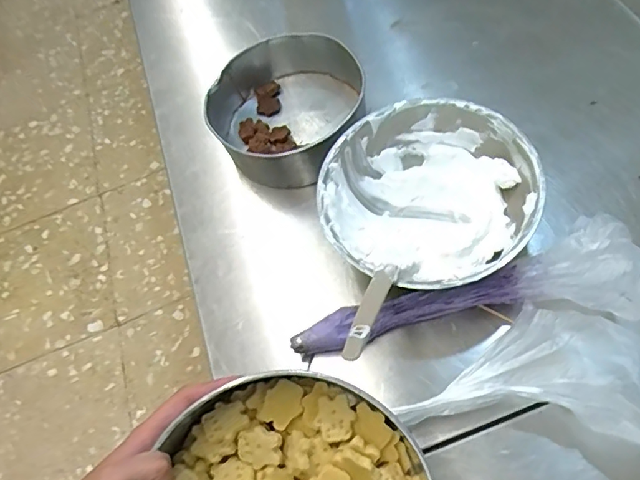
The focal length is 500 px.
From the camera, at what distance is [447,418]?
477mm

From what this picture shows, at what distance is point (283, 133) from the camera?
0.679m

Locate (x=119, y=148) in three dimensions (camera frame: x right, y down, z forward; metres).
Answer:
(-0.696, -0.320, 1.760)

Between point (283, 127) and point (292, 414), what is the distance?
16.88 inches

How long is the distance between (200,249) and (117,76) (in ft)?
5.127

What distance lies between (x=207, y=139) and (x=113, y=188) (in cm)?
107.8

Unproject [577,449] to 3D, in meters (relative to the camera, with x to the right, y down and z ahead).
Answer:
(0.240, 0.195, 0.450)

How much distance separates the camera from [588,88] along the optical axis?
625mm

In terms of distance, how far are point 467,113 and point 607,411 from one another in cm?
33.1

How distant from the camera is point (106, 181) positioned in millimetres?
1691

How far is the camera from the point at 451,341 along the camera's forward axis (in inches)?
20.37

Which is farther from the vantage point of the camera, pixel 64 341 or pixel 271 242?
pixel 64 341

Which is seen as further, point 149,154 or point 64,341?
point 149,154

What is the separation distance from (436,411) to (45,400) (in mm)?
1258

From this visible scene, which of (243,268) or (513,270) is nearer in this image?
(513,270)

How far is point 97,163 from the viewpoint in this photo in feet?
5.776

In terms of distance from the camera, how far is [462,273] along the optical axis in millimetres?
468

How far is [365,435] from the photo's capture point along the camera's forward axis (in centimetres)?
36.5

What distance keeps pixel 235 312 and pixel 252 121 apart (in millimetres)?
276

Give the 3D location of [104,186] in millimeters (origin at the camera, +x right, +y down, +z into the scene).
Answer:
(-708, -177, 1668)

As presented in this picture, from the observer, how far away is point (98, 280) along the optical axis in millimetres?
1506

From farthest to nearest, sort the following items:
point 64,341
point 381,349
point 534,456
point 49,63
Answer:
point 49,63 → point 64,341 → point 381,349 → point 534,456

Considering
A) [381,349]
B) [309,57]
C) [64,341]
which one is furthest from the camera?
[64,341]
